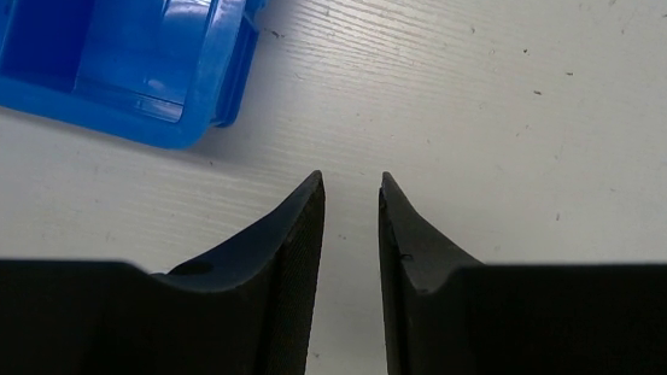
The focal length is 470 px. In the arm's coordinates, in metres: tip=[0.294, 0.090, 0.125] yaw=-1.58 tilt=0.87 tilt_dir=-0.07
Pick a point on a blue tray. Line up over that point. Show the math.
Blue tray: pixel (124, 36)
Where the gripper would land: (344, 156)
Error right in the picture ~ -0.116 m
Error up in the picture ~ 0.063 m
Picture right, in the arm's axes = (cos(yaw), sin(yaw)) = (cos(-1.58), sin(-1.58)) = (-0.009, -1.000)
Picture up, in the arm's axes = (-sin(yaw), cos(yaw)) = (1.000, -0.009)
Move = error right * picture right + error up * picture up = -0.116 * (-0.009, -1.000) + 0.063 * (1.000, -0.009) = (0.064, 0.115) m
Goal = tip + move = (0.294, 0.090) + (0.064, 0.115) = (0.358, 0.205) m
Length of the move = sqrt(0.064**2 + 0.115**2) = 0.132 m
Already lined up (within 0.02 m)? 0.132 >= 0.02, so no
